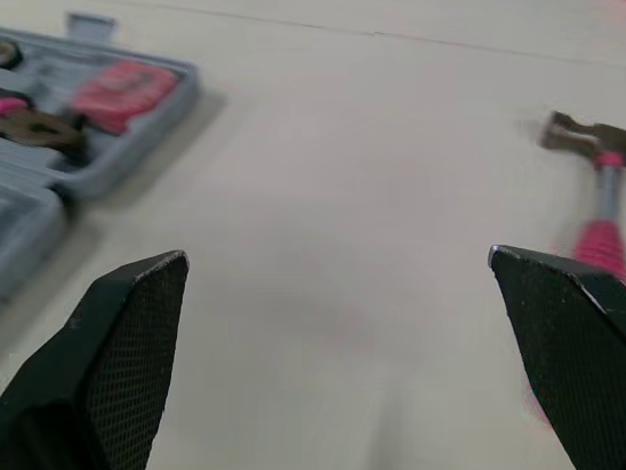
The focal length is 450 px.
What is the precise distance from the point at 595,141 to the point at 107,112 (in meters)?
0.269

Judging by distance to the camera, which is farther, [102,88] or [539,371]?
[102,88]

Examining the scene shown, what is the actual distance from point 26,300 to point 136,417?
0.507 ft

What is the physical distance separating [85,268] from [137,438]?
152 millimetres

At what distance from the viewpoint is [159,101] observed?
26.0 centimetres

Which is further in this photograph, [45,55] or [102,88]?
[45,55]

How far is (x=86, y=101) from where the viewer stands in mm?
259

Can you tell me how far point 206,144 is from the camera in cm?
25.7

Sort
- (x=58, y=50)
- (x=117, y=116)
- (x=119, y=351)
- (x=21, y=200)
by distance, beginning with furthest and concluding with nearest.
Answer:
(x=58, y=50) → (x=117, y=116) → (x=21, y=200) → (x=119, y=351)

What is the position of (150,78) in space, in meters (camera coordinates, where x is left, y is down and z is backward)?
(0.100, -0.097, -0.270)

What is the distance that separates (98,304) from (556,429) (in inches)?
3.13

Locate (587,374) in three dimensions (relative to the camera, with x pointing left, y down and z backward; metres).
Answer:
(-0.043, 0.022, -0.070)

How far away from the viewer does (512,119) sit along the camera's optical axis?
268 mm

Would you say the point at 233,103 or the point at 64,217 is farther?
the point at 233,103

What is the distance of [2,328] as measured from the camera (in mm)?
181

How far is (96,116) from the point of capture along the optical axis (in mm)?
255

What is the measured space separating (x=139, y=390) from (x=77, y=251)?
0.160 metres

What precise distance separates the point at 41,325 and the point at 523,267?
182mm

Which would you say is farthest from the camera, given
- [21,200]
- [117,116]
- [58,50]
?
[58,50]

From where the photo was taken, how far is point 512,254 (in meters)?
0.094

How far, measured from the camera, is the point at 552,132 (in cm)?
24.8

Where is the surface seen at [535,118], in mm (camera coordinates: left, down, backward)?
(-134, -70, -268)

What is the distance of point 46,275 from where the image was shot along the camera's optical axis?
0.198m
